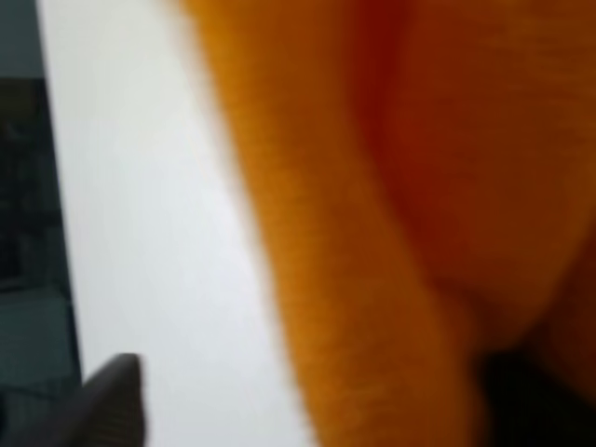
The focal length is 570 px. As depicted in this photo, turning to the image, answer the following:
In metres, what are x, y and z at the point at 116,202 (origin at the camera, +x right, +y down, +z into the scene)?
(-0.134, -0.016, 0.415)

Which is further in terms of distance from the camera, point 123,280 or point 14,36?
point 14,36

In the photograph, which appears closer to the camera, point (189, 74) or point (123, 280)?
point (189, 74)

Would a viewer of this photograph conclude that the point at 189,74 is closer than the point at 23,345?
Yes

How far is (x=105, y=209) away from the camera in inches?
17.26

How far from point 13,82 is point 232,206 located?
9.389ft

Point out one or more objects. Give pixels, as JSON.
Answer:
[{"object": "towel", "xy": [391, 186]}]

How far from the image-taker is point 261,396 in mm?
286

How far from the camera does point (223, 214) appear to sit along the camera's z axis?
0.29m

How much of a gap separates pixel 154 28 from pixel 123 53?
5.2 cm

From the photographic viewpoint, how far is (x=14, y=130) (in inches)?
108.69

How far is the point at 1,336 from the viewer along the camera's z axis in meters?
3.35

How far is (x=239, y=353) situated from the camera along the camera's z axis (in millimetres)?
297

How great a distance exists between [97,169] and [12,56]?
2.65 metres

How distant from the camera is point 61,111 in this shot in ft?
1.62

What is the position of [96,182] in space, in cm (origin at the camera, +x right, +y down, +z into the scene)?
(-16.0, -3.3, 44.7)

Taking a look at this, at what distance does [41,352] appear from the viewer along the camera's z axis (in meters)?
3.26

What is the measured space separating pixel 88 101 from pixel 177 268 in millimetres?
169
